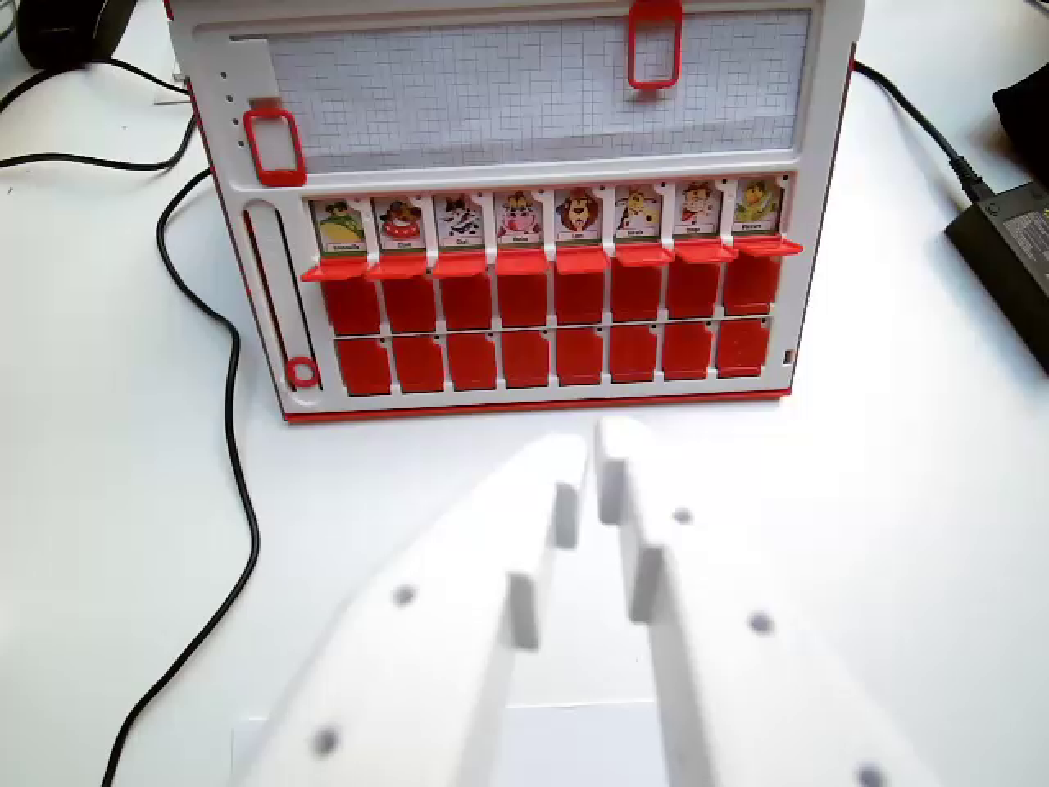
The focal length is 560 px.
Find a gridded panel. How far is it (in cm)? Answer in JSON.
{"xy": [541, 84], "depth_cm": 26.6}
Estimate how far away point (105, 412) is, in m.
0.349
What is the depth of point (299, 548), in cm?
32.0
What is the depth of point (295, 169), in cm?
27.7
